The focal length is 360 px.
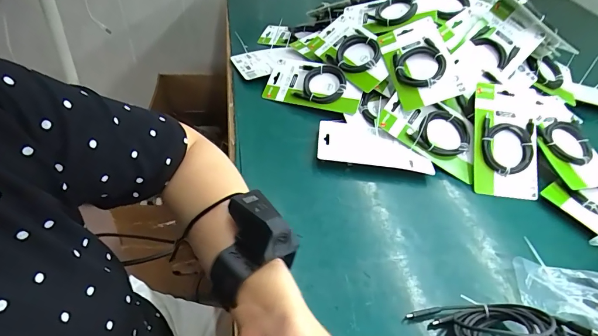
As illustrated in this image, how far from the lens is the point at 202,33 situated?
3.549 ft

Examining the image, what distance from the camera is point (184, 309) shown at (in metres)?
0.548

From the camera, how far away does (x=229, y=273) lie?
281 mm

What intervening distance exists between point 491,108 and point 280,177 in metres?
0.358

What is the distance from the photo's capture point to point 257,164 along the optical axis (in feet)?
1.821

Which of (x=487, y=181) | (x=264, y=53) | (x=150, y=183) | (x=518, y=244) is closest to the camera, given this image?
(x=150, y=183)

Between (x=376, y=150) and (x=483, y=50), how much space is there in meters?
0.265

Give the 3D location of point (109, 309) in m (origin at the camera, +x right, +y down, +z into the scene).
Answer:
(-0.139, 0.104, 0.263)

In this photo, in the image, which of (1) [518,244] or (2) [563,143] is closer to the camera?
(1) [518,244]

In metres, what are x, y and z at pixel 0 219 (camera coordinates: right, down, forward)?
(-0.169, 0.029, 0.203)

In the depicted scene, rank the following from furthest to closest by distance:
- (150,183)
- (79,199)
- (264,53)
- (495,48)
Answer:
(264,53), (495,48), (150,183), (79,199)

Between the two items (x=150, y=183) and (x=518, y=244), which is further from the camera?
(x=518, y=244)

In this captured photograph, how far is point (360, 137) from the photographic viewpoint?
58.3cm

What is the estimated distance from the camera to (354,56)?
669mm

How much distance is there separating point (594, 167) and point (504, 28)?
0.272m

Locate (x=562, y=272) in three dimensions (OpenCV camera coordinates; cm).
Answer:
(32.8, 13.0, 44.6)

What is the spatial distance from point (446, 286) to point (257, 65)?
496mm

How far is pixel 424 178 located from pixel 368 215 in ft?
0.423

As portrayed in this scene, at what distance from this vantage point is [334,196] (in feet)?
1.635

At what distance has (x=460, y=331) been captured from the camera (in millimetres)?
364

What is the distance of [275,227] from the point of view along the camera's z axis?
0.847ft

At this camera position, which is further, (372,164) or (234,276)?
(372,164)

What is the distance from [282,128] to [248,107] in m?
0.075
